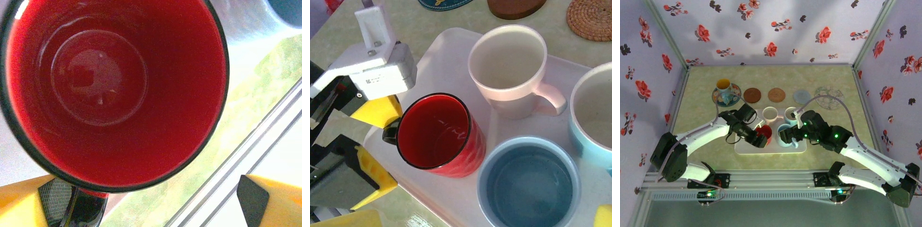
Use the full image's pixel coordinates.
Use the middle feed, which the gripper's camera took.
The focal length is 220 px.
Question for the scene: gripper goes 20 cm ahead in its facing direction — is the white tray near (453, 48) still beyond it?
Yes.
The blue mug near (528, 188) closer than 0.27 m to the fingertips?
Yes.
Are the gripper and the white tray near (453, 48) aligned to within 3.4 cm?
No.
